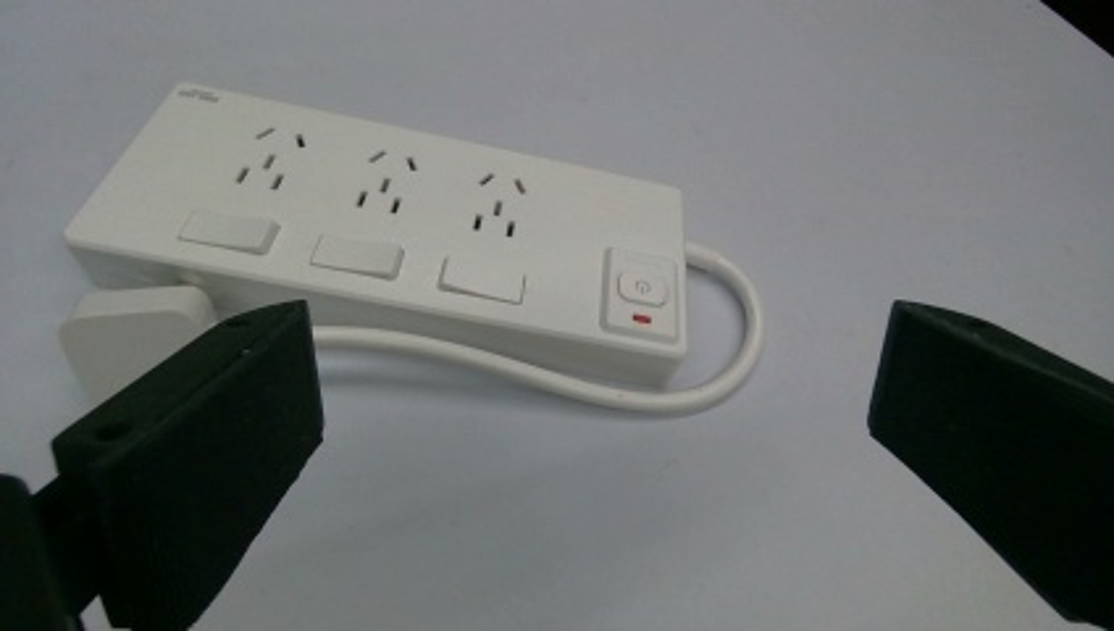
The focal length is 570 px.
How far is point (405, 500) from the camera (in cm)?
18.2
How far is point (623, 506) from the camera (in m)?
0.19
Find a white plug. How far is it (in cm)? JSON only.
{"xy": [124, 329], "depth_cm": 16.2}
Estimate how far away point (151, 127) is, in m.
0.21
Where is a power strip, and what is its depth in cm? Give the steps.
Pixel: (497, 251)
Endpoints: (110, 178), (683, 300)
Apparent span = √((683 − 110)² + (300 − 178)²) = 586 px
True span ≈ 20.9 cm
Distance from the camera = focal length × true span ÷ apparent span = 570 × 20.9 ÷ 586 = 20.3 cm
